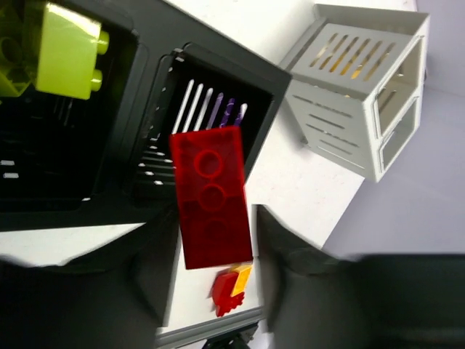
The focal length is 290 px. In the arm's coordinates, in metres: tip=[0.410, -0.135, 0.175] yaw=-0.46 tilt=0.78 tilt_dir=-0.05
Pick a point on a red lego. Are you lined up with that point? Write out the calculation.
Red lego: at (207, 156)
Where the gripper would land if it went straight down: (185, 185)
Gap right in the picture: about -0.007 m (as if seen from straight overhead; perspective puts the point's pixel right of the landing spot)
Gap up in the picture: about 0.036 m
Picture right, in the arm's axes = (cos(yaw), sin(yaw)) = (cos(-0.46), sin(-0.46)) = (0.896, -0.444)
Picture up, in the arm's axes = (-sin(yaw), cos(yaw)) = (0.444, 0.896)
Move = gap right * picture right + gap up * picture up = -0.007 * (0.896, -0.444) + 0.036 * (0.444, 0.896) = (0.010, 0.035) m
New position = tip + move = (0.410, -0.135) + (0.010, 0.035) = (0.420, -0.100) m
Length of the move = sqrt(0.010^2 + 0.035^2) = 0.036 m
Lined up (within 0.02 m)? 0.036 >= 0.02, so no
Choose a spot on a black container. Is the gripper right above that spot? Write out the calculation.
Black container: at (91, 159)
Where the gripper would land if it went straight down: (185, 185)
Gap right in the picture: about -0.044 m
Gap up in the picture: about 0.032 m
Picture right, in the arm's axes = (cos(yaw), sin(yaw)) = (cos(-0.46), sin(-0.46)) = (0.896, -0.444)
Picture up, in the arm's axes = (-sin(yaw), cos(yaw)) = (0.444, 0.896)
Move = gap right * picture right + gap up * picture up = -0.044 * (0.896, -0.444) + 0.032 * (0.444, 0.896) = (-0.025, 0.048) m
New position = tip + move = (0.410, -0.135) + (-0.025, 0.048) = (0.385, -0.087) m
Length of the move = sqrt((-0.025)^2 + 0.048^2) = 0.054 m
Lined up (within 0.02 m)? 0.054 >= 0.02, so no
